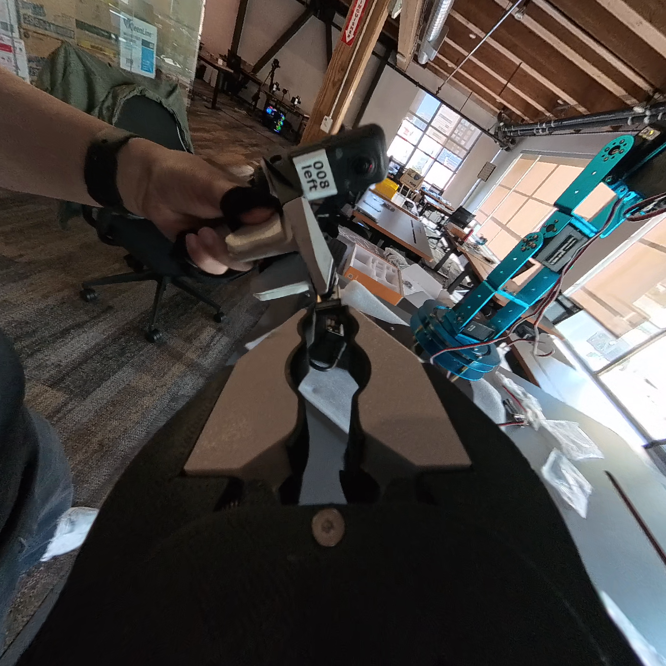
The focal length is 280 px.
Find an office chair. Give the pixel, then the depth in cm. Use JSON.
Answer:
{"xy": [151, 252], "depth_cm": 118.5}

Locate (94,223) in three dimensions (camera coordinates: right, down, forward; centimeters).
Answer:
(-109.3, -50.2, 127.8)

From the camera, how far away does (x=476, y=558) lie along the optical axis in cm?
4.6

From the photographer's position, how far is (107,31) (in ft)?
6.581

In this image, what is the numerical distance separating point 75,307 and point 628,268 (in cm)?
570.5

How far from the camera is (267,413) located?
77mm

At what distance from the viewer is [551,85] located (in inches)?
184.60

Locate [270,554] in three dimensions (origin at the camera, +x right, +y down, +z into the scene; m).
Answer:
(-0.011, 0.037, 0.047)

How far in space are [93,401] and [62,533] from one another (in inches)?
22.02

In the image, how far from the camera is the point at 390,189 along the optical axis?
11.641 ft

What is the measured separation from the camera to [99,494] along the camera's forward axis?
934 mm

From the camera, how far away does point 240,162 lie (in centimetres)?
424.1

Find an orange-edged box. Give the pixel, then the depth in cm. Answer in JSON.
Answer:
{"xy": [375, 281], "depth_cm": 127.4}

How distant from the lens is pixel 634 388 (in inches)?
125.91

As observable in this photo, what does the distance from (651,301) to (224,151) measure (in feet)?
19.638

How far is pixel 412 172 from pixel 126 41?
352.2 centimetres

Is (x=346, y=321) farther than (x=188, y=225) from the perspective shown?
No

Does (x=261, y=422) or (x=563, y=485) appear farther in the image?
(x=563, y=485)

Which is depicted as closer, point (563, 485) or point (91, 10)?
point (563, 485)

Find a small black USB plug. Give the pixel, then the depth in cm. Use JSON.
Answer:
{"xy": [326, 306], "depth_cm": 14.6}
